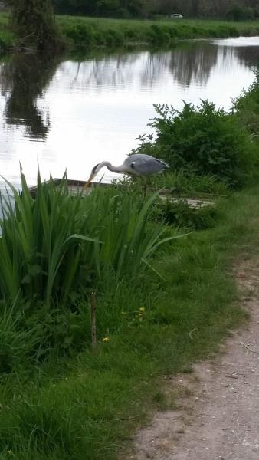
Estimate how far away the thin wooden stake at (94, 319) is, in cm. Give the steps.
Edge pixels: (93, 291), (94, 348)
True span: about 36.1 cm
Apparent span = sqrt((94 - 93)^2 + (348 - 291)^2) = 57 px
Focal length: about 810 px
Depth = focal length * true span / apparent span = 810 * 36.1 / 57 = 513.0 cm
